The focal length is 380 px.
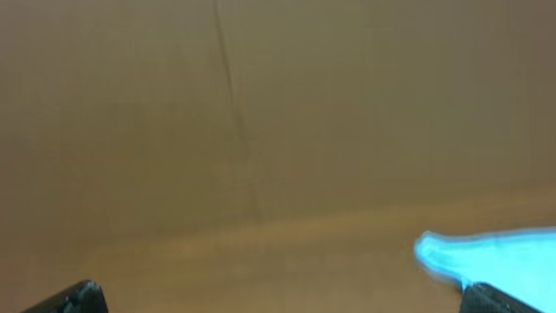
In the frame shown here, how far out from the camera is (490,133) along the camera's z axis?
24.39 inches

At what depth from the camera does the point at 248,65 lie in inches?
23.52

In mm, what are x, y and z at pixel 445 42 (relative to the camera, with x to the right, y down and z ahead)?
(254, -172, 575)

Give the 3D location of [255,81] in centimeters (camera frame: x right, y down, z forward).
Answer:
(-3.6, -11.9, 60.6)

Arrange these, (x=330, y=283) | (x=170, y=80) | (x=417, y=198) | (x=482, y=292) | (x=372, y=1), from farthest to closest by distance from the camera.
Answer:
(x=417, y=198) → (x=170, y=80) → (x=372, y=1) → (x=330, y=283) → (x=482, y=292)

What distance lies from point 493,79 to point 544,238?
250 mm

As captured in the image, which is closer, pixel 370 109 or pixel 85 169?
pixel 370 109

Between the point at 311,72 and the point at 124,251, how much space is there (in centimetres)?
45.6

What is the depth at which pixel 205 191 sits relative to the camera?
676mm

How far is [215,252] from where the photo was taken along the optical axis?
0.62 metres

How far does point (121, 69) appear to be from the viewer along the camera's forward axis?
0.60m

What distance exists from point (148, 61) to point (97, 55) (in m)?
0.08

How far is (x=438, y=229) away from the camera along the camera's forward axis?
1.874 ft

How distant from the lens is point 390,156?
2.101 ft

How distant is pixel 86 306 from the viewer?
8.6cm

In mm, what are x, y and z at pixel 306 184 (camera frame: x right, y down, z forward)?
(50, 49, 665)

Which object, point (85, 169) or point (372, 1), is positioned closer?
point (372, 1)

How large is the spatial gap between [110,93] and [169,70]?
0.347 feet

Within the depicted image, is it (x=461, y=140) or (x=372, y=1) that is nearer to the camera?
(x=372, y=1)

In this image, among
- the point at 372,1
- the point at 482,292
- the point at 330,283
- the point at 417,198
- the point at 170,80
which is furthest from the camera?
the point at 417,198

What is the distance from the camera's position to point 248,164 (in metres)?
0.66

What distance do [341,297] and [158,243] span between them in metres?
0.37

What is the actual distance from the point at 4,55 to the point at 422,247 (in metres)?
0.70
